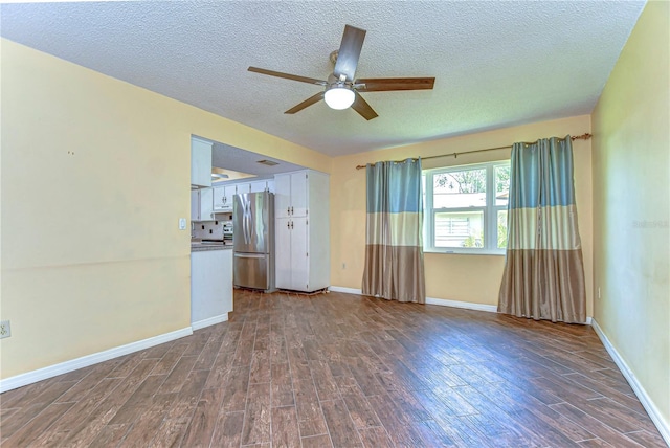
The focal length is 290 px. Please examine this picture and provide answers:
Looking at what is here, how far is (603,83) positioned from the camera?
8.84 feet

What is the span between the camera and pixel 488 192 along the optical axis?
415 centimetres

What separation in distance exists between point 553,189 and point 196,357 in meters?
4.26

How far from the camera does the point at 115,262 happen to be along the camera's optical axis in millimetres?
2572

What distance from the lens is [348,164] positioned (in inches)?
210

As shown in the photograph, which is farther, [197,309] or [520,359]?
[197,309]

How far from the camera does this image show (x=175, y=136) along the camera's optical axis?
3.02 m

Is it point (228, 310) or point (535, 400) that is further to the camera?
point (228, 310)

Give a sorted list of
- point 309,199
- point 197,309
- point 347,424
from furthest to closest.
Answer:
point 309,199, point 197,309, point 347,424

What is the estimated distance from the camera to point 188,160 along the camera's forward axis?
3.14 meters

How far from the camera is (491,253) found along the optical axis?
408 cm

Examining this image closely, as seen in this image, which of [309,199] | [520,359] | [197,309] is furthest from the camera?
[309,199]

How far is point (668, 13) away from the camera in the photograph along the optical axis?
1520mm

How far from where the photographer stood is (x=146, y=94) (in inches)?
109

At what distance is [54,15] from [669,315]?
3.96 m

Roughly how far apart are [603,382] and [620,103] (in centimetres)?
214

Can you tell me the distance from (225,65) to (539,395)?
3.35m

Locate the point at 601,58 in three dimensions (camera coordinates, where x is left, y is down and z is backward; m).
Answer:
(-2.09, -1.30, -2.30)

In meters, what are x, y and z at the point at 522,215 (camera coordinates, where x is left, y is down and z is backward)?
(-2.38, -0.11, -3.72)

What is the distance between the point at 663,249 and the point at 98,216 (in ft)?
12.9

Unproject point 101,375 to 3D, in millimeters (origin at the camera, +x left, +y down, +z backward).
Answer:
(1782, 1152, -2236)

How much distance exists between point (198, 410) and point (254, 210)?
3.88 meters

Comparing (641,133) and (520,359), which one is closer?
(641,133)
